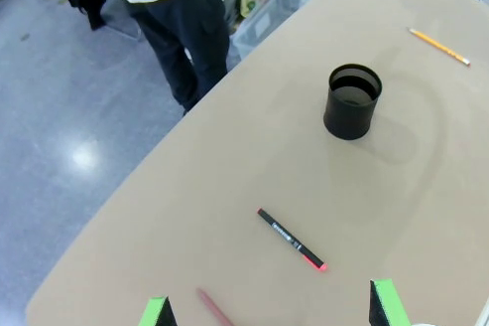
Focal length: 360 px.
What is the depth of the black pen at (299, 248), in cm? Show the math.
True size ≈ 13.5 cm
Endpoints: (257, 211), (324, 269)
Size in the image = sqrt((324 - 257)^2 + (269 - 211)^2) = 89 px
Depth = focal length * true size / size in the image = 360 * 13.5 / 89 = 54.6 cm
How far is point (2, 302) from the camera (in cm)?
144.8
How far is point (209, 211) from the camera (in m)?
0.563
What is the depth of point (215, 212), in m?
0.561
